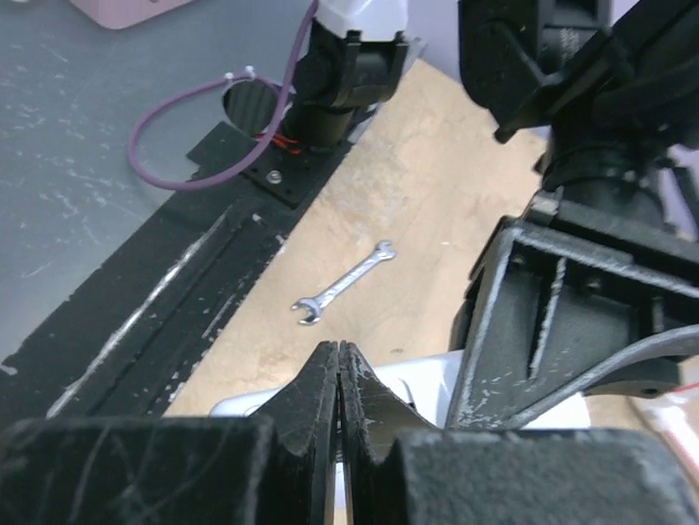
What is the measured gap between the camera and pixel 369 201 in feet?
1.689

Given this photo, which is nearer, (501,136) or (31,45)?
(501,136)

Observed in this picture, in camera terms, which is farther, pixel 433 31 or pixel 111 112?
pixel 433 31

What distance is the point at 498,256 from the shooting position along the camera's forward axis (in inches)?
7.04

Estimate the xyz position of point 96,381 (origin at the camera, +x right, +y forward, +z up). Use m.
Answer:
(-0.181, 0.335, -0.085)

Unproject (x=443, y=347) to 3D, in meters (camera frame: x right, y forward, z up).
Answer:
(0.090, 0.454, -0.081)

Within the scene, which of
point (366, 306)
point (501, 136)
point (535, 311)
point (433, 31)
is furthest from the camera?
point (433, 31)

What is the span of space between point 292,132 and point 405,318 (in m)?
0.224

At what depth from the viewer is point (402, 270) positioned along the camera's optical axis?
0.482m

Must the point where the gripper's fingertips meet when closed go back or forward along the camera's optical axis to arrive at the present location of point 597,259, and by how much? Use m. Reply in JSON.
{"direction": "forward", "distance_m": 0.030}

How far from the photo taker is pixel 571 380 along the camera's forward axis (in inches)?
6.58

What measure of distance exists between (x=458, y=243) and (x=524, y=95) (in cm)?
28.9

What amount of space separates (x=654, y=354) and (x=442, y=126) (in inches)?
19.66

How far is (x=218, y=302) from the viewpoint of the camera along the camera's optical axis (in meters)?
0.398

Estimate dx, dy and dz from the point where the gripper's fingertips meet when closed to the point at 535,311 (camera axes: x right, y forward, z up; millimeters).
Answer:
(74, 33, 10)

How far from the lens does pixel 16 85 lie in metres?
0.430

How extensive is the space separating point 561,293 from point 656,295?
0.109 feet

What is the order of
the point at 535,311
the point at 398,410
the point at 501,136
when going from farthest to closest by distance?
the point at 501,136 > the point at 535,311 > the point at 398,410

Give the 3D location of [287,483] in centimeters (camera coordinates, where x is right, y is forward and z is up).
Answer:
(-0.6, 4.3, -2.0)

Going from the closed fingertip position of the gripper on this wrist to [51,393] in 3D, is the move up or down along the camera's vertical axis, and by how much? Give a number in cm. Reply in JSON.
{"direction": "down", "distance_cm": 6.2}

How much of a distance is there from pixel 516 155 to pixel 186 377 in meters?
0.516

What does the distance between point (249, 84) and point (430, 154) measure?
0.230 metres

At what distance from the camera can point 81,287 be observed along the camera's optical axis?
1.193 ft

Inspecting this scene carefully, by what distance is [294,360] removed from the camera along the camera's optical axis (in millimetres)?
395

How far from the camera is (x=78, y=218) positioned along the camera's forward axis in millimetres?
389

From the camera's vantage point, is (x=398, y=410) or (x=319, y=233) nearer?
(x=398, y=410)

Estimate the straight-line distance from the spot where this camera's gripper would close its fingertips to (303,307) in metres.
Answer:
0.277
